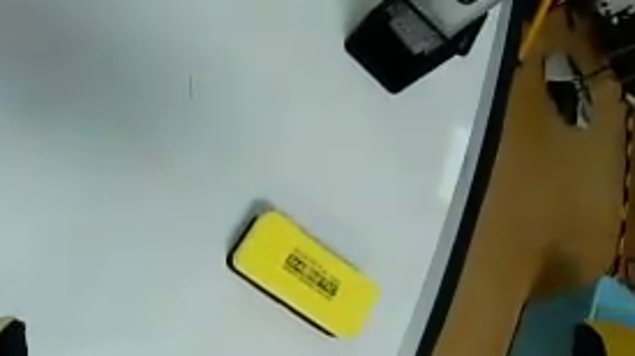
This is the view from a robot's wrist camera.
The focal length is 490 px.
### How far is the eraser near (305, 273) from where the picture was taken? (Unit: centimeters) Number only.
33.9

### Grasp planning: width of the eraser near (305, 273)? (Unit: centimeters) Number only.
5.3

